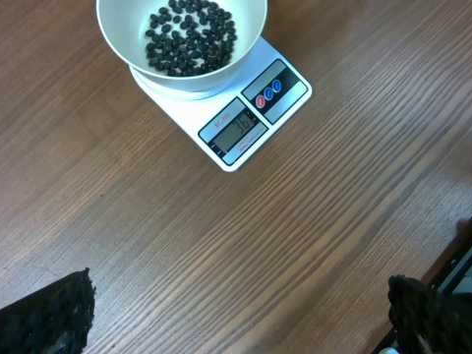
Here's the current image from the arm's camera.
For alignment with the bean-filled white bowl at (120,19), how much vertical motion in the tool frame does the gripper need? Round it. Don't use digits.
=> Eight centimetres up
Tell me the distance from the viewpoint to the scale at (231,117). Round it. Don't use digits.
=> Thirty-eight centimetres
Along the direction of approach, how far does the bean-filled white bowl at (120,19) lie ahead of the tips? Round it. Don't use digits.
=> Thirty centimetres
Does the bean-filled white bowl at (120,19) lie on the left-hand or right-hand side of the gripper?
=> Left
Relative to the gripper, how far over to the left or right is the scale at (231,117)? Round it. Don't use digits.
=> Two centimetres to the left
